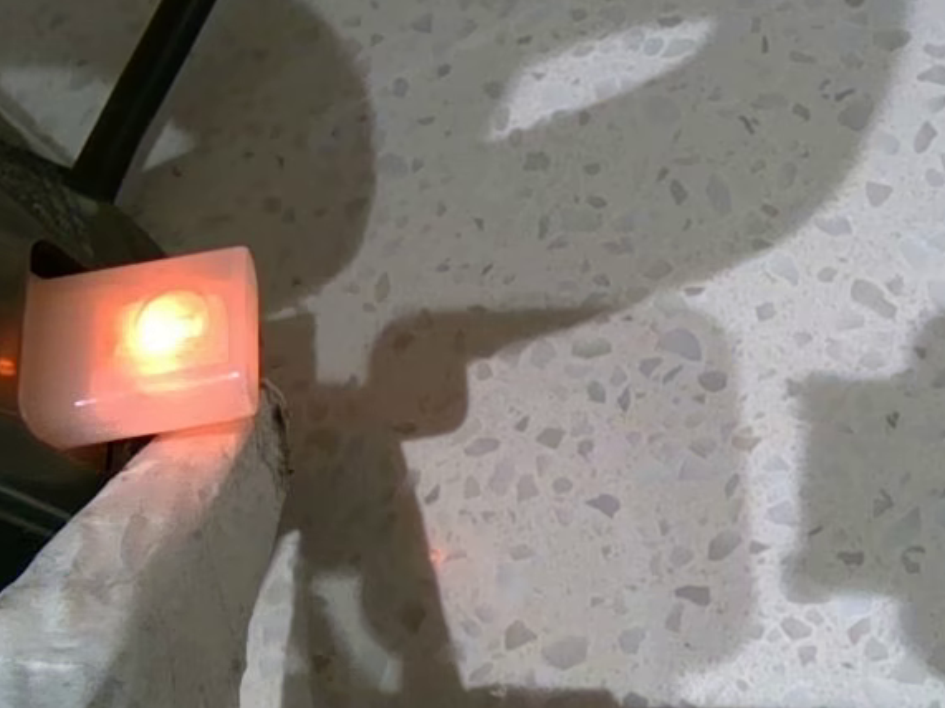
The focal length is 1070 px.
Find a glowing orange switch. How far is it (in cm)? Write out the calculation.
Position in the image: (176, 387)
Opposite edges: (15, 368), (259, 331)
Size in pixels = sqrt((259 - 15)**2 + (368 - 331)**2) = 247 px
Real size ~ 2.3 cm
Distance from the camera = focal length * real size / size in pixels = 1070 * 2.3 / 247 = 10.0 cm
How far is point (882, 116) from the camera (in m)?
0.149
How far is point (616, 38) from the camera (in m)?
0.162
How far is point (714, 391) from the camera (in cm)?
14.0
